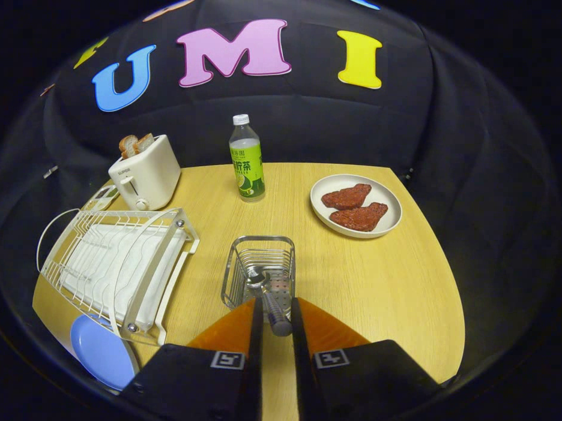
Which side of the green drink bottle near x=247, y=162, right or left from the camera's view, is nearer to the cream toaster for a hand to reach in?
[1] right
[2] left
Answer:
2
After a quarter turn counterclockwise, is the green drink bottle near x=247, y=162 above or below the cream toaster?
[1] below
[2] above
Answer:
2
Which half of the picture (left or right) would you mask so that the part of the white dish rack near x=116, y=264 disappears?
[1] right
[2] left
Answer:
2
